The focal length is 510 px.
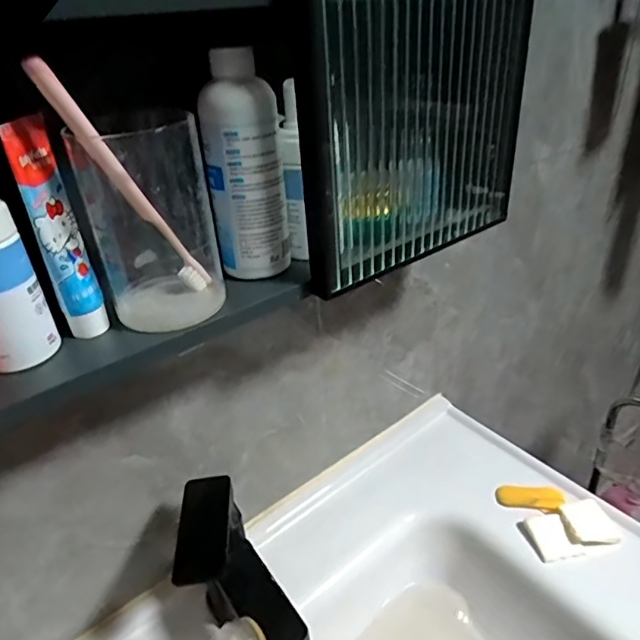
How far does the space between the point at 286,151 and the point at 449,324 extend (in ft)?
1.413

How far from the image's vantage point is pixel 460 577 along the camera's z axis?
0.598m

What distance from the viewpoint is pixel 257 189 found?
14.55 inches

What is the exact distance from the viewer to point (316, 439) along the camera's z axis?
626 mm

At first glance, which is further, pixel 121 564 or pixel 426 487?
pixel 426 487

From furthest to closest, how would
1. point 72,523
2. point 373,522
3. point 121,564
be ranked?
point 373,522, point 121,564, point 72,523

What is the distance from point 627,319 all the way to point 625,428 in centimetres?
58.2

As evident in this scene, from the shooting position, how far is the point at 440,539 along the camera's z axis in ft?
2.022

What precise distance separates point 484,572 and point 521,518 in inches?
3.03

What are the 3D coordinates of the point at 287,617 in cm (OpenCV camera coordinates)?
(-2.7, 24.7, 42.4)

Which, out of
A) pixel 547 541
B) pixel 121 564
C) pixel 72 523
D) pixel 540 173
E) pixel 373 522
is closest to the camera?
pixel 72 523

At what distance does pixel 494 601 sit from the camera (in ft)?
1.873

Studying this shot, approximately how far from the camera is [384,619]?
588mm

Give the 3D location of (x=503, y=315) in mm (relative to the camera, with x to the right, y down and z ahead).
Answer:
(289, -7, 804)

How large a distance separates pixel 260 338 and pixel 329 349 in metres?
0.109

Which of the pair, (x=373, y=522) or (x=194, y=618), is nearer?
(x=194, y=618)

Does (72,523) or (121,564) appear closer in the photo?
(72,523)

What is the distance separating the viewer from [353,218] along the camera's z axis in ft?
1.302

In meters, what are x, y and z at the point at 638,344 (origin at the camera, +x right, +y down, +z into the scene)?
(0.839, 0.065, 1.346)

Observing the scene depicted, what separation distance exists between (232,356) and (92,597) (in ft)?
0.897

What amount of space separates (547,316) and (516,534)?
450 mm

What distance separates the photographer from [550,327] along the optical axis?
94.5 centimetres

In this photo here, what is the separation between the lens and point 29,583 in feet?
1.473
